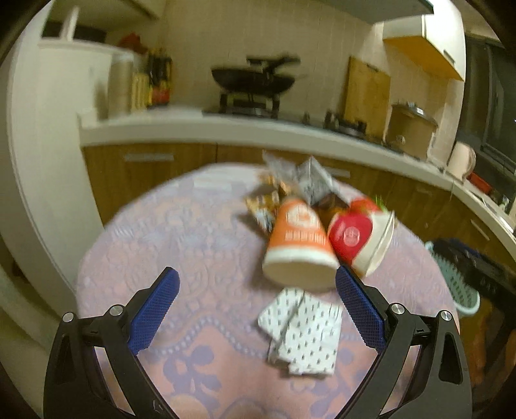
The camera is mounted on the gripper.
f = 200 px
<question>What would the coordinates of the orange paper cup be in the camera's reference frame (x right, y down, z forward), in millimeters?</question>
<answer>42, 29, 199</answer>
